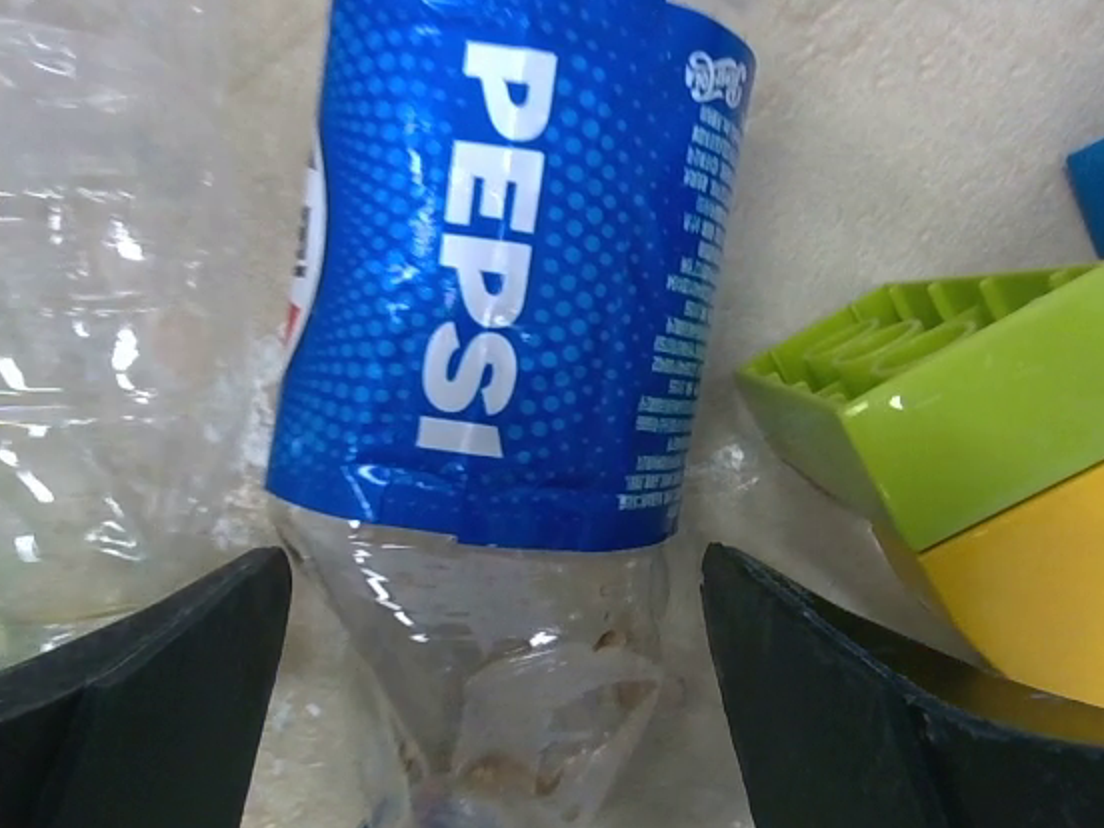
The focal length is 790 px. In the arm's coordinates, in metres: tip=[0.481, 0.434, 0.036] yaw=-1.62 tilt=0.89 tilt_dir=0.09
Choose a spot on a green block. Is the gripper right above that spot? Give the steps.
Green block: pixel (935, 409)
Going straight down, the gripper lands at: (492, 566)
Offset right in the picture ~ 0.059 m
Offset up in the picture ~ 0.024 m
Picture right, in the arm's axes = (cos(yaw), sin(yaw)) = (cos(-1.62), sin(-1.62)) = (-0.049, -0.999)
Picture up, in the arm's axes = (-sin(yaw), cos(yaw)) = (0.999, -0.049)
Move = offset right * picture right + offset up * picture up = 0.059 * (-0.049, -0.999) + 0.024 * (0.999, -0.049) = (0.021, -0.060) m
Goal = tip + move = (0.481, 0.434) + (0.021, -0.060) = (0.502, 0.374) m
Length of the move = sqrt(0.021**2 + (-0.060)**2) = 0.064 m
Lined up (within 0.02 m)? 0.064 >= 0.02, so no
